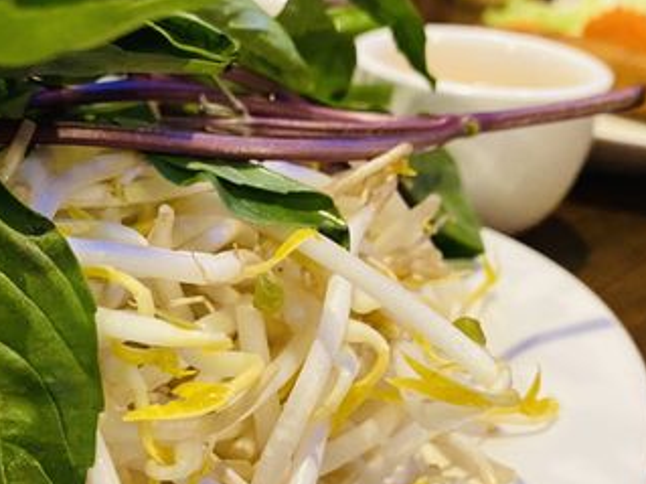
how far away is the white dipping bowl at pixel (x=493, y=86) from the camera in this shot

Depth: 57.6 cm.

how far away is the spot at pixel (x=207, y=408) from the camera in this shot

Depth: 37.3 cm.

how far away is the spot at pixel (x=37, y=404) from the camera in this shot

Depth: 35.5 cm.

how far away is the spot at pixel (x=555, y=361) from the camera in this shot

Depth: 44.9 cm.

